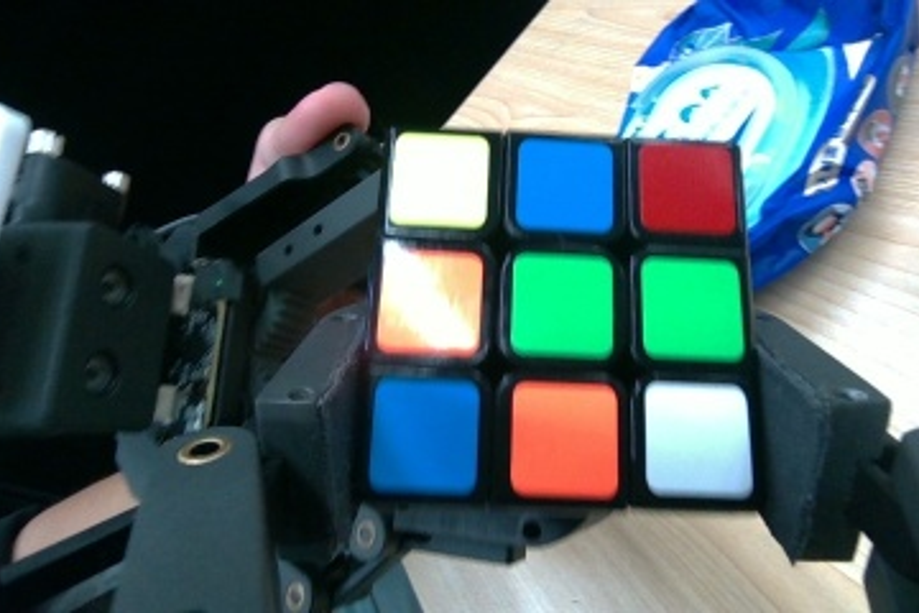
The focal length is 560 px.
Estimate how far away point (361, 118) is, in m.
0.16
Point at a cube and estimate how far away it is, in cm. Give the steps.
Position in the image: (560, 307)
Endpoints: (561, 254), (561, 358)
Size in pixels = 358 - 254 = 104 px
Physical size ≈ 1.6 cm
Distance from the camera = focal length · physical size / size in pixels = 560 · 1.6 / 104 = 8.6 cm
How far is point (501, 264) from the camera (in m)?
0.08
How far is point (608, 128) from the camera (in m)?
0.35
